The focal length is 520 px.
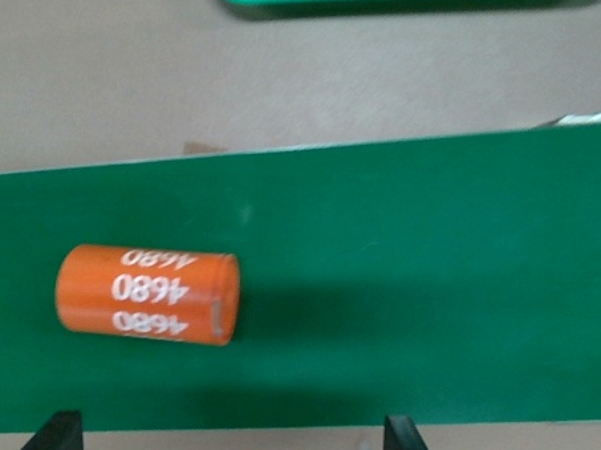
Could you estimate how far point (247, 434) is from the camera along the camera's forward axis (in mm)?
349

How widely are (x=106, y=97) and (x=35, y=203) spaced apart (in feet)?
0.330

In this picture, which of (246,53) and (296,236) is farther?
(246,53)

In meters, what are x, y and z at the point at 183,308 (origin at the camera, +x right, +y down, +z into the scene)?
(-0.053, 0.038, 0.227)

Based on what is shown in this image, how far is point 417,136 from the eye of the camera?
1.076 ft

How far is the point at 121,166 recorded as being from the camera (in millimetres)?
267

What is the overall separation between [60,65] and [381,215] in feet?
0.784

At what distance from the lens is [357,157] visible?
26.1cm

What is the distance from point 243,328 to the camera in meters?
0.270

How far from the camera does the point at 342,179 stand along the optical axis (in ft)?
0.859

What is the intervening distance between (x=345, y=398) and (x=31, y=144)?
0.873 feet

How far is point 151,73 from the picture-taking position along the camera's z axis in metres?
0.335

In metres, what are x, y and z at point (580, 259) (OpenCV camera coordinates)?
(0.138, 0.017, 0.259)

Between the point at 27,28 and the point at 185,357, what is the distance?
9.70 inches

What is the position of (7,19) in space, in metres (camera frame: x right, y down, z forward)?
(-0.198, -0.139, 0.338)

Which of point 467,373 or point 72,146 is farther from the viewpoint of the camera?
point 72,146

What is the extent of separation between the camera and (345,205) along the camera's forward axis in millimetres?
263

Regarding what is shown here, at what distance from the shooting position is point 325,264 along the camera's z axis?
0.871 feet

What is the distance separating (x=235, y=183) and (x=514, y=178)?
0.138 metres

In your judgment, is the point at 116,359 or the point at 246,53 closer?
the point at 116,359

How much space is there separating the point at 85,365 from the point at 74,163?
14.1 centimetres
